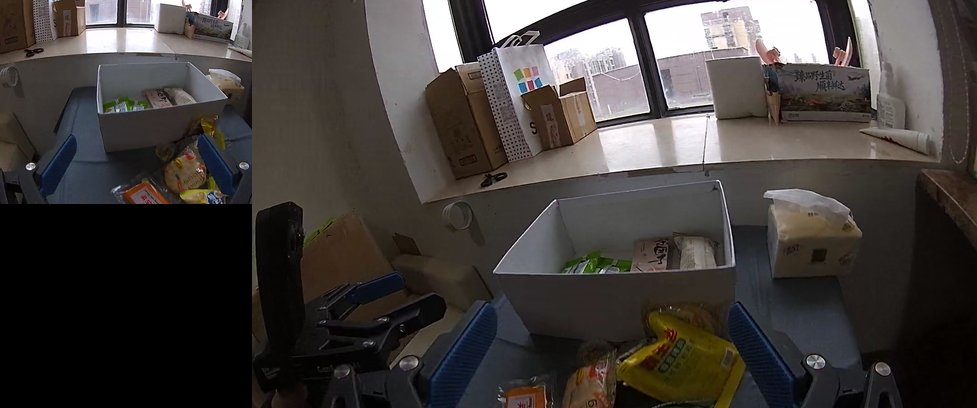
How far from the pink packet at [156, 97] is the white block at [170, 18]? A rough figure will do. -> 57 centimetres.
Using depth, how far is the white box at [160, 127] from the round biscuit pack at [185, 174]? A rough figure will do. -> 11 centimetres.
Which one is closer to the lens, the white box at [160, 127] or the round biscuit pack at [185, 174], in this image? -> The round biscuit pack.
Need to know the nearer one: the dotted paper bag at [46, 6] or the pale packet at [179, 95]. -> The pale packet.
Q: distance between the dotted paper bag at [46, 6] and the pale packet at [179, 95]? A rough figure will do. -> 74 centimetres.
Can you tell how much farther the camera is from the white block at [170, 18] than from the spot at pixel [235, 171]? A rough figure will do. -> 66 centimetres.
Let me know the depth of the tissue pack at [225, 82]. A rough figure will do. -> 41 centimetres.
